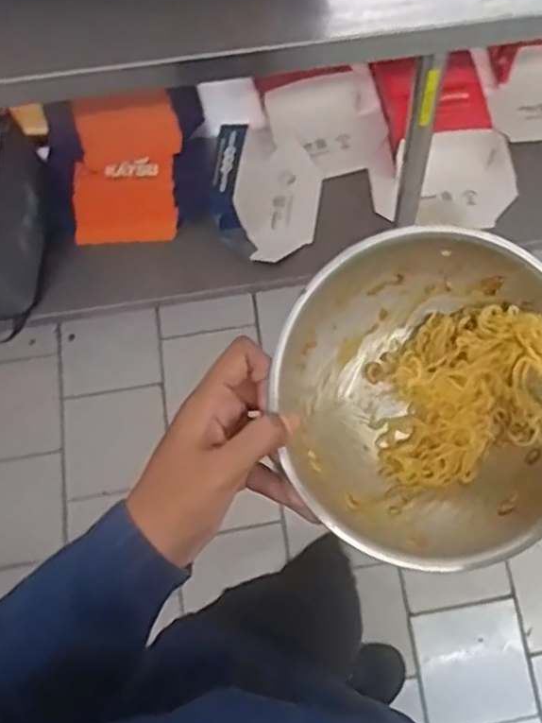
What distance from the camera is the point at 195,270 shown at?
4.574 ft

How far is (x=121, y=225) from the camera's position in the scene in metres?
1.341

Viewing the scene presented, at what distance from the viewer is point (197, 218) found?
1.334 meters

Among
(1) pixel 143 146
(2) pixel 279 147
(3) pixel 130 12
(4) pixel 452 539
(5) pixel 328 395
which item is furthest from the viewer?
(2) pixel 279 147

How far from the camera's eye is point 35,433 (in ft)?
5.164

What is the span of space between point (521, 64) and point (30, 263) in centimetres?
107.1

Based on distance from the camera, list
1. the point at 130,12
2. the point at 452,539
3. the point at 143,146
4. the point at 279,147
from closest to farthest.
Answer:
the point at 452,539 → the point at 130,12 → the point at 143,146 → the point at 279,147

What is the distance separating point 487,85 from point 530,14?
78.9cm

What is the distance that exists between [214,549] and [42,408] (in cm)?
49.5

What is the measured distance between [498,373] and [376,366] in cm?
8.3

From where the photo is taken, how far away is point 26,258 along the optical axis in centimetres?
139.8

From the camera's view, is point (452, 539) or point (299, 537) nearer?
point (452, 539)

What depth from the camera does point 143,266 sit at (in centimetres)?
137.8

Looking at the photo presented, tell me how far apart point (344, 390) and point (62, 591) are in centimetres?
20.3

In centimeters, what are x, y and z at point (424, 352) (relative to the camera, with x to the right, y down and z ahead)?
(10.3, -0.6, 45.9)

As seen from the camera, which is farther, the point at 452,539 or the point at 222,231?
the point at 222,231

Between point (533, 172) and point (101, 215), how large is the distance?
3.012 ft

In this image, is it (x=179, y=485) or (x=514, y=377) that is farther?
(x=514, y=377)

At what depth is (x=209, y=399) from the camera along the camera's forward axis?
1.261ft

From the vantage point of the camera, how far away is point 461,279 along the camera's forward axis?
0.451 m

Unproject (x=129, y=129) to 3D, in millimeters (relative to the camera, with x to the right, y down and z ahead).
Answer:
(-256, -430, 1327)

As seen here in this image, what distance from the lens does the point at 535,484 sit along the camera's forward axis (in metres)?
0.425

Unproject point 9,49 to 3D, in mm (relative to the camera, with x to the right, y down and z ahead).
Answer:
(-317, -385, 897)
